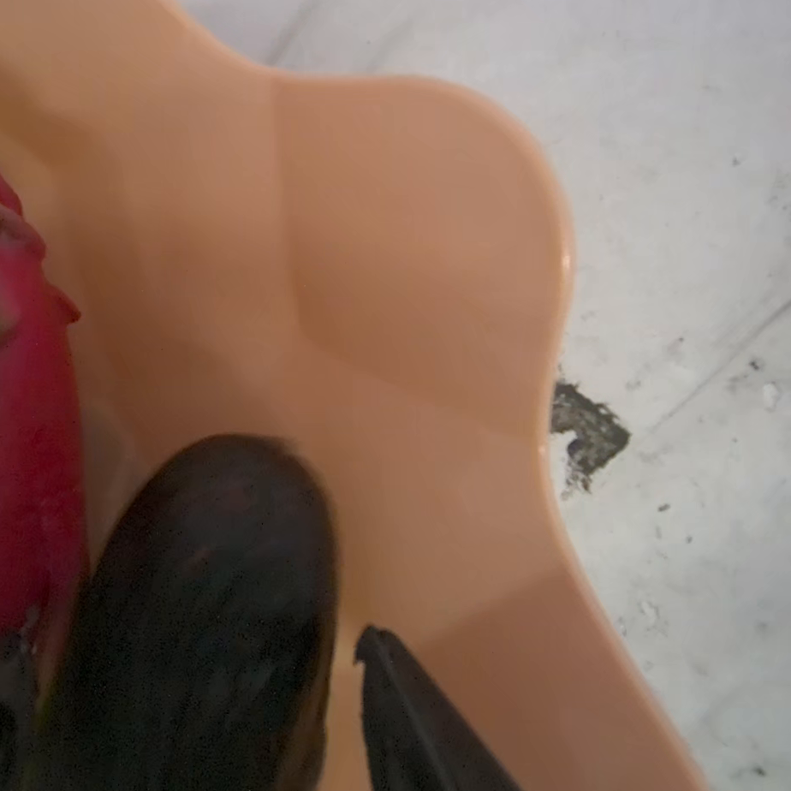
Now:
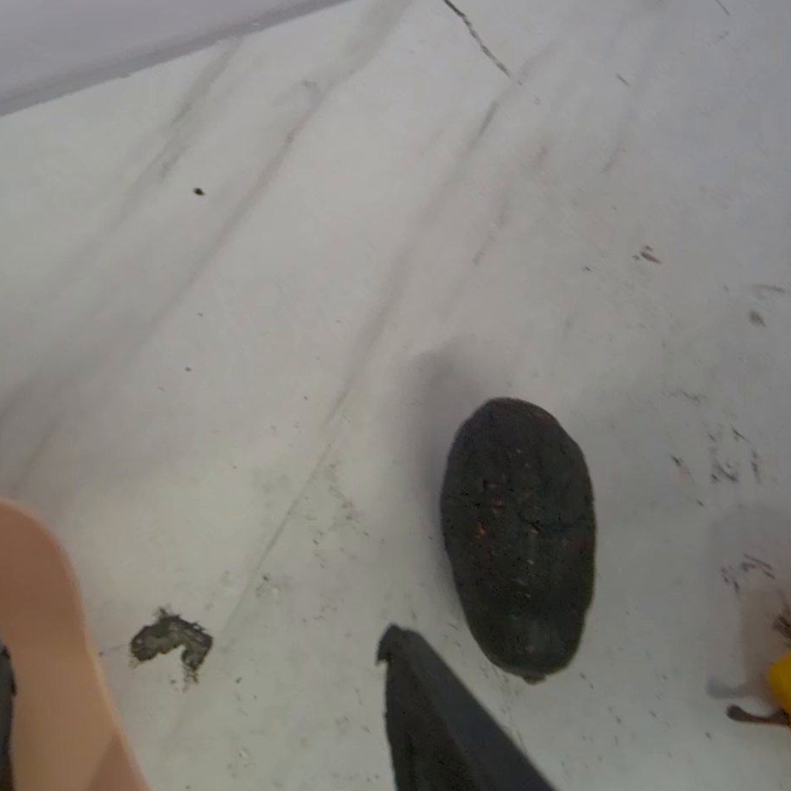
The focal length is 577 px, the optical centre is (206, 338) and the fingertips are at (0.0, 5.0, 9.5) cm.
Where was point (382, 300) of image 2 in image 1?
out of view
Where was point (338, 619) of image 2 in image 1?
out of view
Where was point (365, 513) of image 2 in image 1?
out of view
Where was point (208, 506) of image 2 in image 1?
[665, 223]
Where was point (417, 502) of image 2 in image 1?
out of view
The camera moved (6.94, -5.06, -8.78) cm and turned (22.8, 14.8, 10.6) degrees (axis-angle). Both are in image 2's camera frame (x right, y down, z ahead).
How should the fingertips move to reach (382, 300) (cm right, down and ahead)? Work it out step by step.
Match in image 1: out of view, so can't triangulate
Depth by eye ≈ 29.6 cm
Right of the camera ≈ 9.0 cm
Down from the camera ≈ -1.8 cm
Offset = (right, down, depth) - fingertips = (9.0, -1.8, 29.6) - (0.0, 5.0, 9.5) = (9.0, -6.8, 20.1) cm
Between the fingers? no
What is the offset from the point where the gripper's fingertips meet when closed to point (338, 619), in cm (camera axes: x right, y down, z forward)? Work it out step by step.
Match in image 1: out of view, so can't triangulate
Depth by eye ≈ 23.4 cm
Right of the camera ≈ 5.4 cm
Down from the camera ≈ 10.7 cm
Offset = (right, down, depth) - fingertips = (5.4, 10.7, 23.4) - (0.0, 5.0, 9.5) = (5.4, 5.7, 13.9) cm
Between the fingers? no
